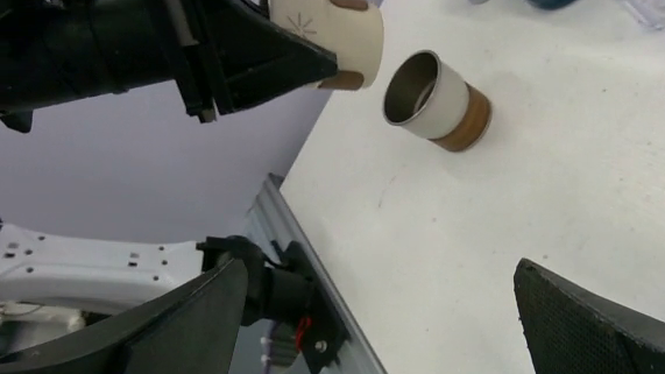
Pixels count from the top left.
Query: Does the cup lie within pixel columns 0 to width / 2?
Result: No.
Query: If air were blown at the cup from the outside inward toward the photo's middle, which way would the cup be pushed, right or left?
Result: Left.
